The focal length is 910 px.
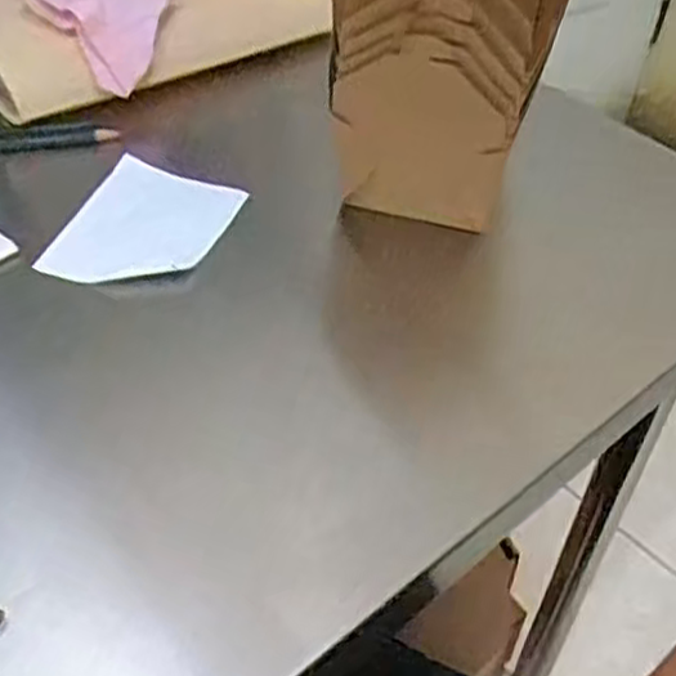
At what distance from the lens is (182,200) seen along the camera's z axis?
1.844 feet

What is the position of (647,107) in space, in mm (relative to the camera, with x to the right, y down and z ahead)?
(542, -404, 1584)

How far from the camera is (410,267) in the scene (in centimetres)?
58.7

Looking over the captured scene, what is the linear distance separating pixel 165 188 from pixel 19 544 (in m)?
0.299

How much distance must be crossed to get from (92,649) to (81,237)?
0.328m

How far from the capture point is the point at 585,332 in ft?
2.036

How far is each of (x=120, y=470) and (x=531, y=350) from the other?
31.3 centimetres

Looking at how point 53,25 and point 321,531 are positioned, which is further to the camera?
point 321,531

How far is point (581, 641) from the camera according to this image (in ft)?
3.665

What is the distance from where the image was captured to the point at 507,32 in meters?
0.440

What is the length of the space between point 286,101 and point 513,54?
0.904 ft

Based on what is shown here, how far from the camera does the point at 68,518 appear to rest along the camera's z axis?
0.684 meters

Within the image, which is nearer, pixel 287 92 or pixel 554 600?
pixel 287 92

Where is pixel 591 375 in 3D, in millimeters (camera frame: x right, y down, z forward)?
(181, 27, 643)

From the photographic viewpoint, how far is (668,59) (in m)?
1.242

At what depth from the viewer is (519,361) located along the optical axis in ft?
2.080

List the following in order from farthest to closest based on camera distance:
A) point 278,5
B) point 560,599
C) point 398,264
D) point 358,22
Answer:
point 560,599
point 278,5
point 398,264
point 358,22

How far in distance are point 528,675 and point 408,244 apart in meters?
0.584

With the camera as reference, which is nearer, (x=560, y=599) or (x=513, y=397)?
(x=513, y=397)

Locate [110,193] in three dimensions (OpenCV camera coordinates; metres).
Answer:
(-0.136, -0.086, 0.553)

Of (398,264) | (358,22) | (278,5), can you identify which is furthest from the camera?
(278,5)

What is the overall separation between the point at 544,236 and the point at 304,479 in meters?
0.263

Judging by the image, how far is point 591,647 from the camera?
3.661ft
